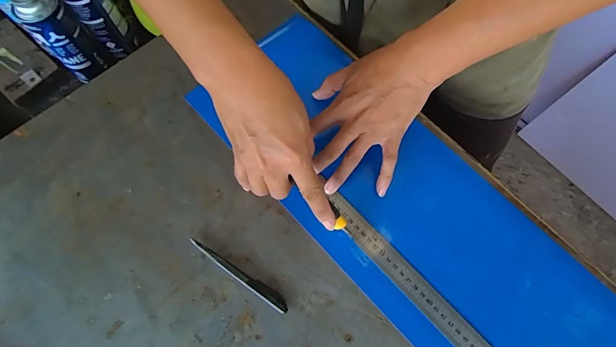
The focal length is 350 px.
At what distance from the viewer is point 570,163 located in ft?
5.177

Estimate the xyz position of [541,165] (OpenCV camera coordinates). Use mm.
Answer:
(806, -27, 1205)

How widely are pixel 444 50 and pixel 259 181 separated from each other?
0.722 ft

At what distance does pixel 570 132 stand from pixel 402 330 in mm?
1643

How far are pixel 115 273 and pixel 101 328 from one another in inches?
2.21

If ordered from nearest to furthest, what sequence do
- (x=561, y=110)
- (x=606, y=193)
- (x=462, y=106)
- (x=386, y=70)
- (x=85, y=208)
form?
(x=386, y=70) → (x=85, y=208) → (x=462, y=106) → (x=606, y=193) → (x=561, y=110)

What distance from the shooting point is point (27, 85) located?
635 mm

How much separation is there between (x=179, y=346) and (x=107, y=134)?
26.8cm

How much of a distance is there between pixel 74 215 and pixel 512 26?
48.7cm

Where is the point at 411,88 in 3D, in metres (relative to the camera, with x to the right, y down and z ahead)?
(0.108, -0.089, 0.367)

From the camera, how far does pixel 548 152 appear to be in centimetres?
160.0

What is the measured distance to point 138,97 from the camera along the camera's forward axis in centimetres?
45.7

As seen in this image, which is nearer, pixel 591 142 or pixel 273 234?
pixel 273 234

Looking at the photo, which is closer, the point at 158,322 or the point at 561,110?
the point at 158,322

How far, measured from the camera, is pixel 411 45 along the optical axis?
35.0cm

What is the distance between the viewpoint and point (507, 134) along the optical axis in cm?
57.7

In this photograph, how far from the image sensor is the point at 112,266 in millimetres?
386

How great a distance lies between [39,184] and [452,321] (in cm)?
49.6

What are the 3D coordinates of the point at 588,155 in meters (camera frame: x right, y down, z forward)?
(1.242, -0.079, 1.548)

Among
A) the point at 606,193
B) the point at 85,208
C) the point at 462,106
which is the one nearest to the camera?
the point at 85,208

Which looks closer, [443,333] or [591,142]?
[443,333]

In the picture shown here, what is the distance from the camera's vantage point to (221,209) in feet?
1.348

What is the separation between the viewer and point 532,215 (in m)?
0.420
